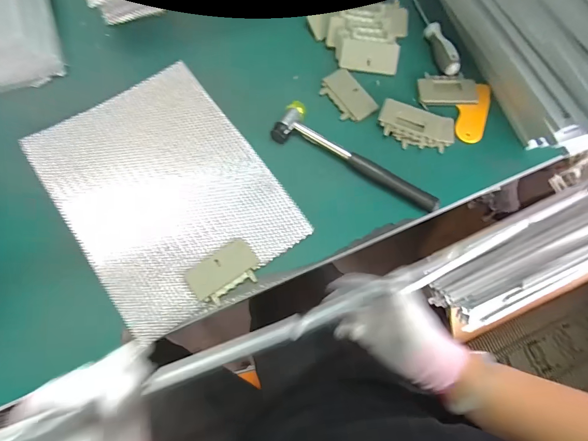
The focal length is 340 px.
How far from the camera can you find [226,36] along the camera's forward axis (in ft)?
1.852

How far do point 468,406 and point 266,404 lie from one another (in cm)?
29.1

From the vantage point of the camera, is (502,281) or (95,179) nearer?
(95,179)

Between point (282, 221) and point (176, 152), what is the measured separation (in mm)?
174

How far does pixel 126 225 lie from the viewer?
42.3 cm

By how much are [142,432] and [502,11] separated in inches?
23.93

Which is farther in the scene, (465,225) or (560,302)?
(465,225)

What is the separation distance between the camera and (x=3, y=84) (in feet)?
1.548

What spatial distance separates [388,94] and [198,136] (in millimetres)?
283

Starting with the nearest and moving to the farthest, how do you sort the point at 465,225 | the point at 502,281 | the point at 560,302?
the point at 502,281, the point at 560,302, the point at 465,225

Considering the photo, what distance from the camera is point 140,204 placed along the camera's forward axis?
43.5 cm

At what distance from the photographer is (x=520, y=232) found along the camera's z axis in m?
0.657

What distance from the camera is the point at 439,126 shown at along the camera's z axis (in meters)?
0.491

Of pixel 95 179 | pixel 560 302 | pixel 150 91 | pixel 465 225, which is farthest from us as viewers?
pixel 465 225

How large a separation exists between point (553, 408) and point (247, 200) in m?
0.396

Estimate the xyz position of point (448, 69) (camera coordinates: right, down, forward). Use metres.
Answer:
(0.229, -0.222, 0.527)

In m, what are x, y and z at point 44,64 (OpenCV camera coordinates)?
(-0.349, -0.215, 0.480)

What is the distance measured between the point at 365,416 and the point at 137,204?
38.6 cm

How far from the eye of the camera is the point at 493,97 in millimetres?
529

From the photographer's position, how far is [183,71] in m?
0.511

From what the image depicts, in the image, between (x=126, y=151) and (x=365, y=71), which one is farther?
(x=365, y=71)

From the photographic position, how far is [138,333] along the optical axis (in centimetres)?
37.9

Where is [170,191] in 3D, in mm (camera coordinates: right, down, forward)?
(-165, -37, 445)
